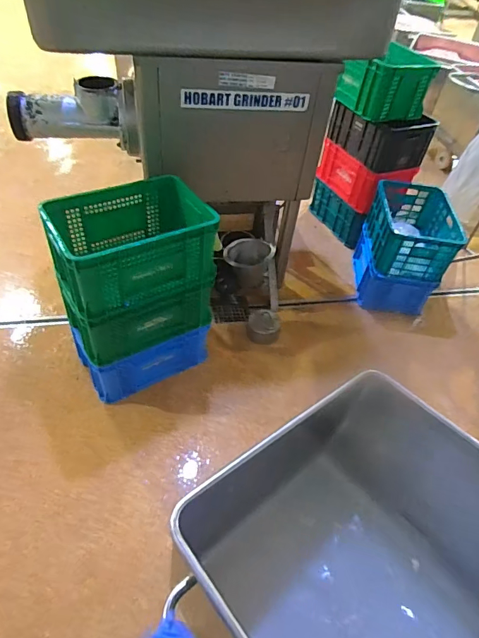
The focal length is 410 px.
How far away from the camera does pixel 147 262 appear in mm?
1337

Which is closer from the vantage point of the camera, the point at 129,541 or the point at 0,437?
the point at 129,541

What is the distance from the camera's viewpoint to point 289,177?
178.1 cm

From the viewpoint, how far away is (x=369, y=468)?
4.035 ft

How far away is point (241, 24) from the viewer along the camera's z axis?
4.372 feet

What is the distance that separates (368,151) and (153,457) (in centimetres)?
184.0

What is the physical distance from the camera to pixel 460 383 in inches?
72.83

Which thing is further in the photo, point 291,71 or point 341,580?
point 291,71

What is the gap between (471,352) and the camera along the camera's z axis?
195.0 cm

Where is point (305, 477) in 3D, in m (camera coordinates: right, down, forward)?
(0.200, 0.480, 1.253)

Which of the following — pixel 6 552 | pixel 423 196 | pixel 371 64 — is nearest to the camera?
pixel 6 552

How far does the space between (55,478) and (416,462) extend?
49.18 inches

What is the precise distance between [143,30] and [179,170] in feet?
1.774

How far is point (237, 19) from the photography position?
1320 millimetres

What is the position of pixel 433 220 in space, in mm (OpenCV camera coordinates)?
(1019, -515, 2168)

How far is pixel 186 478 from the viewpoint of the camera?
1472mm

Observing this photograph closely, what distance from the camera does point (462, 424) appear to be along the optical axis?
5.938 feet

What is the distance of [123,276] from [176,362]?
1.640ft

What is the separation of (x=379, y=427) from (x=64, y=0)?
149.9 centimetres

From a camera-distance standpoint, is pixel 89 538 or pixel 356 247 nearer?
pixel 89 538

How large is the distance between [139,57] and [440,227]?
1617mm

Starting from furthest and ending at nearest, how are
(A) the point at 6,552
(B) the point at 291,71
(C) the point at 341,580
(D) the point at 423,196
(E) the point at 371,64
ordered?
(D) the point at 423,196 → (E) the point at 371,64 → (B) the point at 291,71 → (A) the point at 6,552 → (C) the point at 341,580

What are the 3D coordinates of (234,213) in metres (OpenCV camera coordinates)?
(-0.024, -0.538, 2.117)
